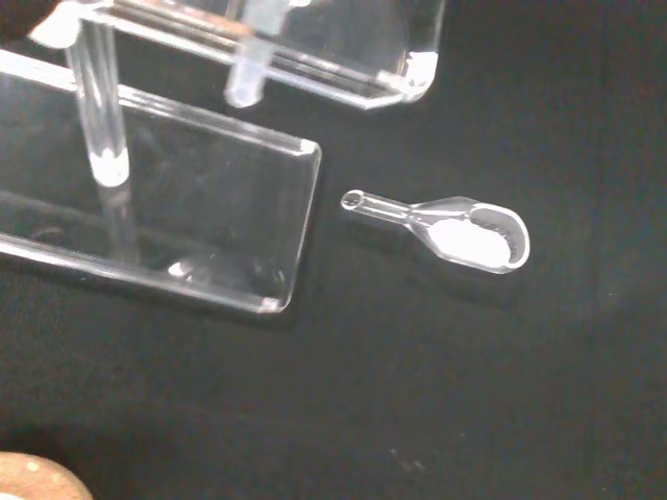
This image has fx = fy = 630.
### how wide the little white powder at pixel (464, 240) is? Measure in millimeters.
20 mm

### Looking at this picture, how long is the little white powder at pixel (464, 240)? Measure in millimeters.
47 mm

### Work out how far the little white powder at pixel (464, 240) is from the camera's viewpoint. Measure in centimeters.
34.9 cm

